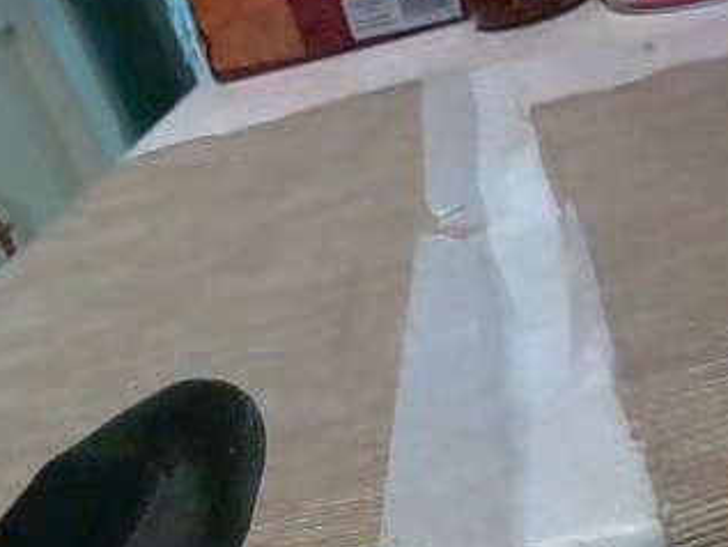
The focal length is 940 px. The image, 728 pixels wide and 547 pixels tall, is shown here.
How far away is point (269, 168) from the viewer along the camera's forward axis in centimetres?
37.3

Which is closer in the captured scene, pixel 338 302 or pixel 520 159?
pixel 338 302

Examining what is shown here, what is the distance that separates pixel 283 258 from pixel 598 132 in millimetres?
105

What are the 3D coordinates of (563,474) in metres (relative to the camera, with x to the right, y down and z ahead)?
(0.032, 0.032, 0.145)

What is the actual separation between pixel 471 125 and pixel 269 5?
24.4 cm

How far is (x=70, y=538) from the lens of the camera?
0.234 feet

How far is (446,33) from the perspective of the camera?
51.7 cm

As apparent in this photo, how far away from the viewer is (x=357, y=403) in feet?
0.617

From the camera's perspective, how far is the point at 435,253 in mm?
244

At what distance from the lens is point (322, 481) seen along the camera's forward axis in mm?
167

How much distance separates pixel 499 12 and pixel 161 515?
1.415ft

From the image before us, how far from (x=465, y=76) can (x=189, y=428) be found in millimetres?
340

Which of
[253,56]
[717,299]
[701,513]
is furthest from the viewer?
[253,56]

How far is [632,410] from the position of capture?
0.154 m

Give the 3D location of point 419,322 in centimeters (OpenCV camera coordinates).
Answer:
(1.3, 1.1, 21.1)

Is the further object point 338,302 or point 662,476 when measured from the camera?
point 338,302

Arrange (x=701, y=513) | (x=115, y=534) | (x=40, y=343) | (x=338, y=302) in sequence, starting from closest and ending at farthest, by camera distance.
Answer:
(x=115, y=534), (x=701, y=513), (x=338, y=302), (x=40, y=343)

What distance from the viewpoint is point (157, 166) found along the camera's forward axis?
432mm

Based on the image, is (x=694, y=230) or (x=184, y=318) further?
(x=184, y=318)

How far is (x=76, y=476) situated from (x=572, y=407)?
101 millimetres

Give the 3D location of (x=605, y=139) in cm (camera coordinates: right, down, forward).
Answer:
(7.4, -4.1, 28.1)

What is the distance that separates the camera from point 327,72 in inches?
20.33

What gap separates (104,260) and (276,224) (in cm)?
6.8
